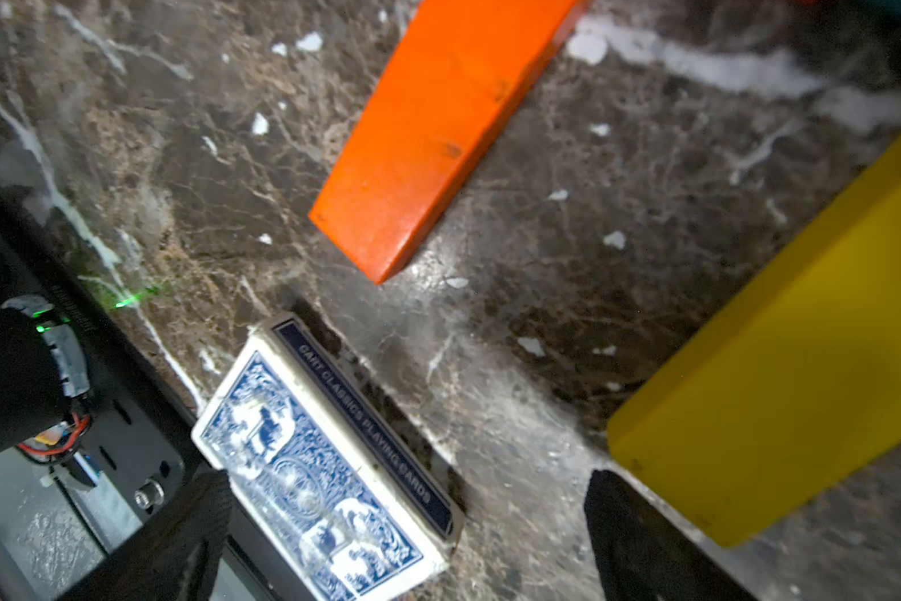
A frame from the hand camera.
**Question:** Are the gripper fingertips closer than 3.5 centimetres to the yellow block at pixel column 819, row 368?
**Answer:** no

